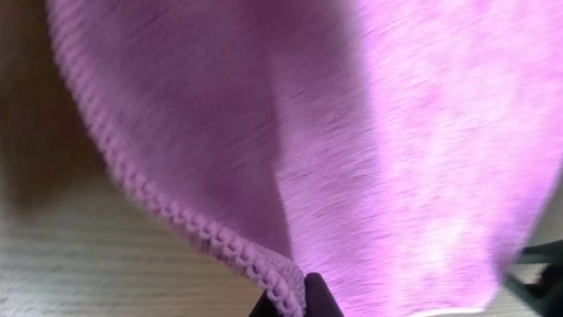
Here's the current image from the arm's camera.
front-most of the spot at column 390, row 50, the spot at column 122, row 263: spot at column 122, row 263
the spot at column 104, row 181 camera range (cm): 10
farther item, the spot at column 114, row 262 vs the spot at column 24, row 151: spot at column 114, row 262
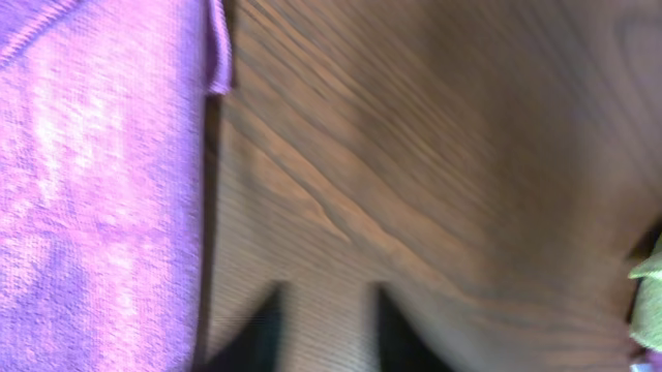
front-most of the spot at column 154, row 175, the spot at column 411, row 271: spot at column 154, row 175
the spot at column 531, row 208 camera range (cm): 28
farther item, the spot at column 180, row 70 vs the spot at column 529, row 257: spot at column 529, row 257
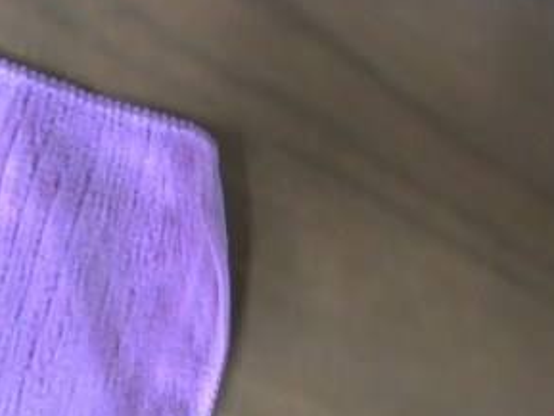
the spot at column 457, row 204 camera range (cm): 21
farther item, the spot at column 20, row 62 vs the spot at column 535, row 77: spot at column 535, row 77
